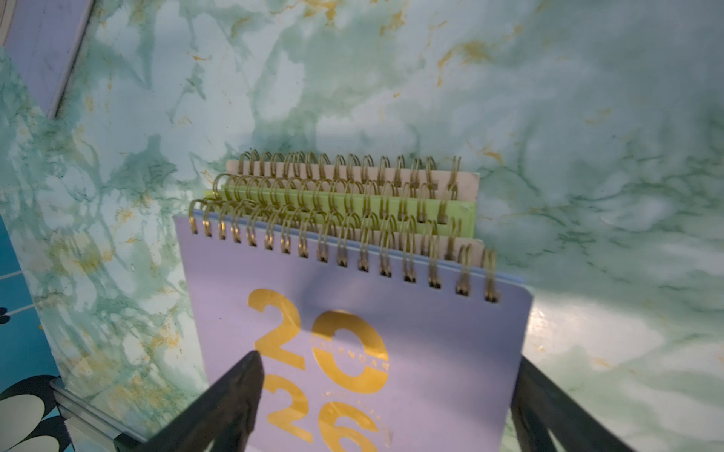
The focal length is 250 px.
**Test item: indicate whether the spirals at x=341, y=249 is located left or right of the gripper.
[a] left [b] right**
[a] left

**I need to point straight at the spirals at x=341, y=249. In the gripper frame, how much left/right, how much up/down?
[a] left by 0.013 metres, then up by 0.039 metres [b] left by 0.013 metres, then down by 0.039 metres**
[a] left by 0.013 metres, then up by 0.039 metres

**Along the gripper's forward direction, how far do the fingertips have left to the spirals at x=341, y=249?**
0.015 metres

